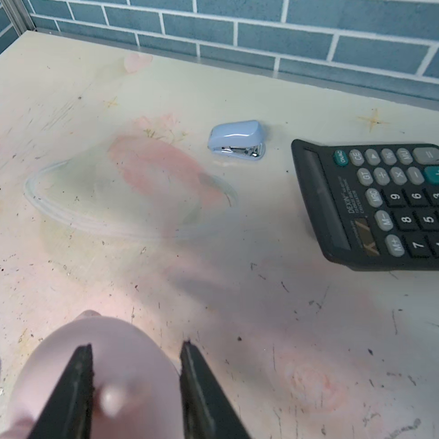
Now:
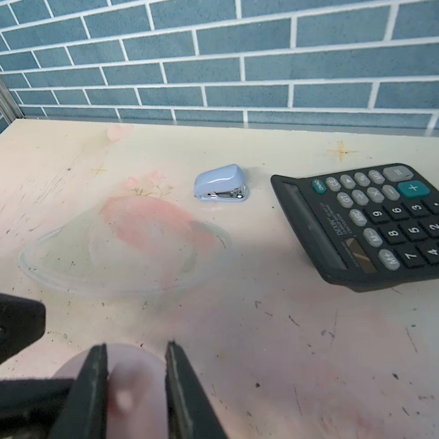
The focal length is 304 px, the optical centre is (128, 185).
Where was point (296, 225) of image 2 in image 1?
[307, 194]
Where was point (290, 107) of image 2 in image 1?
[329, 60]
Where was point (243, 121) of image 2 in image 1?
[273, 69]
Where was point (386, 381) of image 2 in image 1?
[360, 355]
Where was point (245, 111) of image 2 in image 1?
[278, 58]
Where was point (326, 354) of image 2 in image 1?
[309, 322]
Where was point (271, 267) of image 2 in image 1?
[272, 232]
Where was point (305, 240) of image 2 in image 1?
[313, 212]
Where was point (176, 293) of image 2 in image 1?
[174, 243]
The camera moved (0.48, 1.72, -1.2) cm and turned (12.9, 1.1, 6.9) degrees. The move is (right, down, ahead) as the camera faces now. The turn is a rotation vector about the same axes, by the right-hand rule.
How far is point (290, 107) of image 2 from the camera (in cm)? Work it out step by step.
Match in image 1: (329, 60)
Lens distortion: small, but non-square pixels can throw off triangulation
Depth: about 43.4 cm
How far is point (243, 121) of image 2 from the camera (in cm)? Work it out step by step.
Match in image 1: (273, 69)
Lens distortion: small, but non-square pixels can throw off triangulation
Depth: about 47.1 cm
